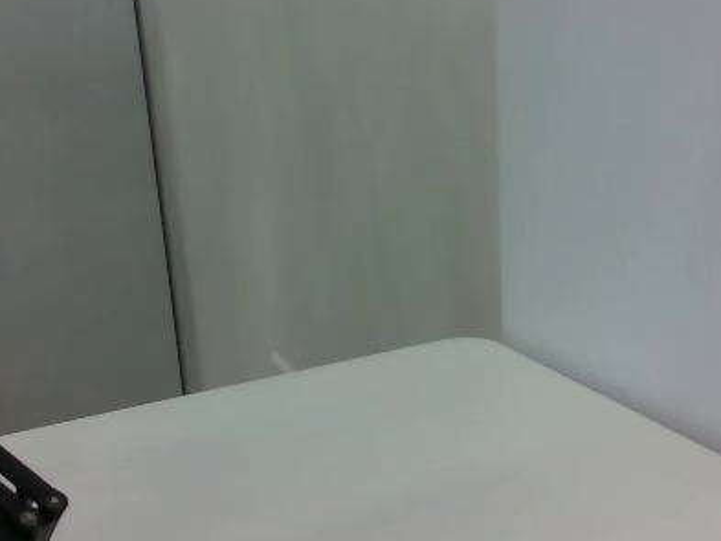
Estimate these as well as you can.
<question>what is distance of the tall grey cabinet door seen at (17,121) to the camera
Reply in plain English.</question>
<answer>By my estimate, the tall grey cabinet door seen at (17,121) is 2.10 meters from the camera.</answer>
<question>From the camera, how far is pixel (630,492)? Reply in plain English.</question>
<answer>The picture puts pixel (630,492) at a depth of 0.58 meters.</answer>
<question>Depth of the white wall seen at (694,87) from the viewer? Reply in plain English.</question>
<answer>The white wall seen at (694,87) has a depth from the camera of 0.59 meters.</answer>
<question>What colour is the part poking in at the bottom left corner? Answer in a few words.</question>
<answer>Black</answer>
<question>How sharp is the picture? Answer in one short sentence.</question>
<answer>The picture is a little soft, with little fine detail.</answer>
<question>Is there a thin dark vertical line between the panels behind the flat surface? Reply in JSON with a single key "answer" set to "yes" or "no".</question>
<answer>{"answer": "yes"}</answer>
